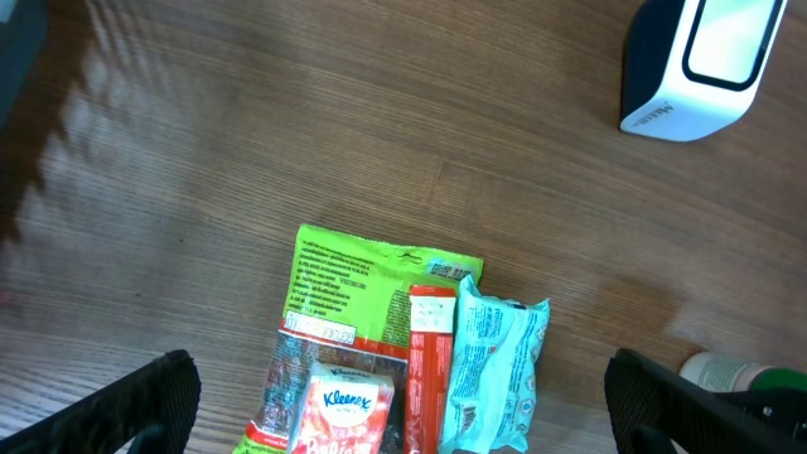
Q1. If the hand keeps moving straight where it points, how far until the fingertips are level with the green packet at column 354, row 273? Measure in cm.
A1. Approximately 17.2 cm.

Q2. lateral offset of the pale teal plastic packet at column 499, row 325 from the gripper fingers? Measure in cm.
A2. Estimate: 6.8 cm to the right.

Q3. You're trying to reach the green packet at column 354, row 273. Move left or right?
A3. Hmm, left.

Q4. camera to the pale teal plastic packet at column 499, row 325 distance pls
Measure in cm.
A4. It's roughly 28.9 cm from the lens.

